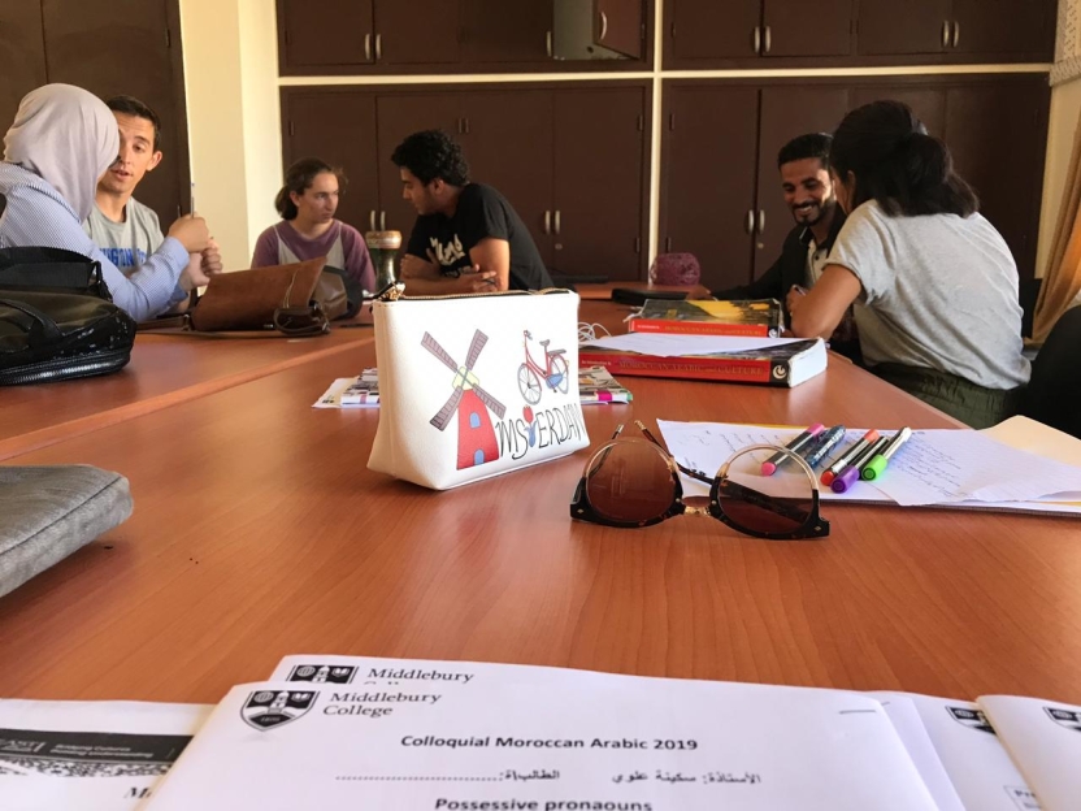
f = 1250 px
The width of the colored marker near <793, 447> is 0.9 centimeters.
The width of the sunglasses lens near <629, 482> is 5.2 centimeters.
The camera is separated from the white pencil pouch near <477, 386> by 85.8 centimeters.
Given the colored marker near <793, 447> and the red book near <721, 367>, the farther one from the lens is the red book.
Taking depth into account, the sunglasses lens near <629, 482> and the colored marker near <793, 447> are 16.9 centimeters apart.
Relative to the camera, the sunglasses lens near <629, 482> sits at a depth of 79.0 centimeters.
